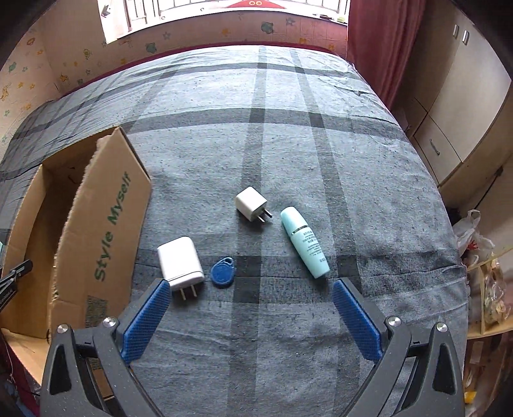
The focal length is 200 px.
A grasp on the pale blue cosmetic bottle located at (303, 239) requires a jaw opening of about 0.025 meters.
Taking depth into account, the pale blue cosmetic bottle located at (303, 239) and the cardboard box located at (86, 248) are 0.219 meters apart.
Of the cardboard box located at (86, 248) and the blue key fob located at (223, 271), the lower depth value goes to the cardboard box.
